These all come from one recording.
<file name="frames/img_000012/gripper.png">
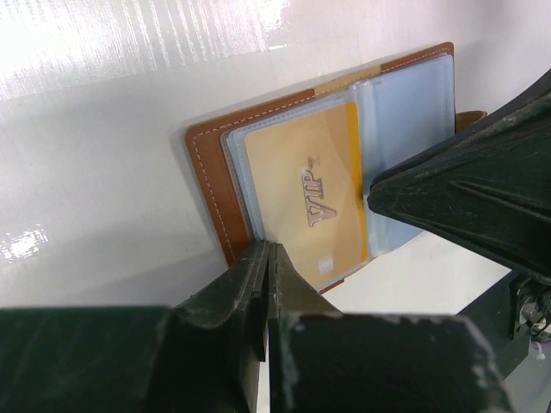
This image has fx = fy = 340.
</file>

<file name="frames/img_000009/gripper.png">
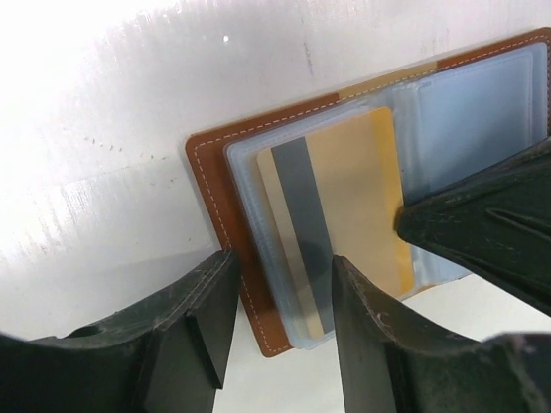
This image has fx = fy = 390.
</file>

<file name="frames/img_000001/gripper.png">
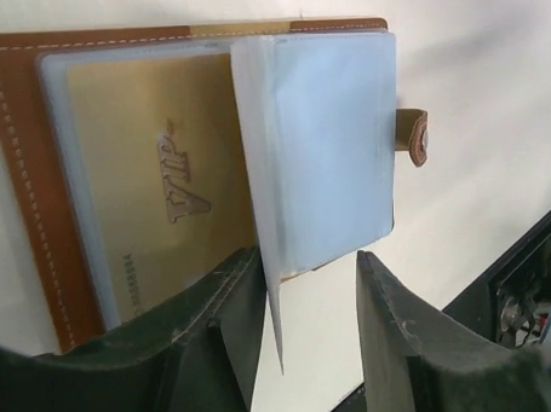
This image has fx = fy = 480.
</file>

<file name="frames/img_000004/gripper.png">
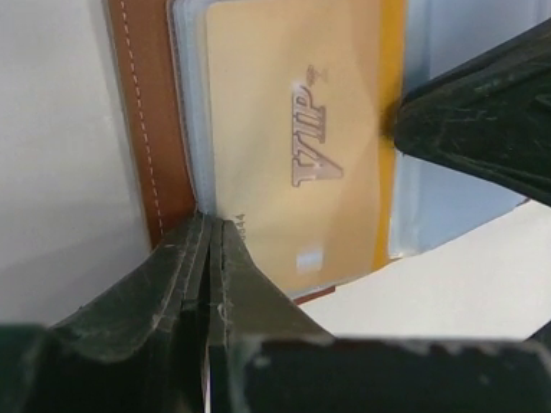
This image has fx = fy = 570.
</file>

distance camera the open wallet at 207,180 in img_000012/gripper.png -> 13.6 cm from the camera.
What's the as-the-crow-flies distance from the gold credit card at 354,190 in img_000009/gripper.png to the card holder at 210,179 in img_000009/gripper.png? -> Looks like 5.5 cm.
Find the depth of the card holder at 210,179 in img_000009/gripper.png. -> Its depth is about 14.0 cm.
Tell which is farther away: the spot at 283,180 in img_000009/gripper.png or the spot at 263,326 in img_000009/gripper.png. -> I think the spot at 263,326 in img_000009/gripper.png.
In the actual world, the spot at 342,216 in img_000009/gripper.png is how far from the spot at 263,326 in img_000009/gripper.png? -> 5.9 cm
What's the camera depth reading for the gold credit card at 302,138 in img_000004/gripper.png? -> That's 15.3 cm.
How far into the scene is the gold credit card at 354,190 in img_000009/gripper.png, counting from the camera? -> Around 15.1 cm.
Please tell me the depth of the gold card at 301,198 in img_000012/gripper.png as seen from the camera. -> About 15.3 cm.
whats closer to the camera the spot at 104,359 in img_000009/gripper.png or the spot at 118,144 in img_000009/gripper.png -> The spot at 104,359 in img_000009/gripper.png is closest.
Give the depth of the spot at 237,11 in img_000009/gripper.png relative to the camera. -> Close to 12.9 cm.
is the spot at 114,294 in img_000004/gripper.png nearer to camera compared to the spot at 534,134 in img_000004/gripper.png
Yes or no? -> Yes.
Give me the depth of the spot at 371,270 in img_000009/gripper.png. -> About 16.6 cm.
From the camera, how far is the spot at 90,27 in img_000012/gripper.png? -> Maybe 10.6 cm.
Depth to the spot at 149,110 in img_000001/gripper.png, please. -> It's about 15.0 cm away.
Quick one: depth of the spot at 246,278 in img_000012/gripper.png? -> 9.7 cm.
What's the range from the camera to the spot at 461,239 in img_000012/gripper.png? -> Depth: 14.0 cm.
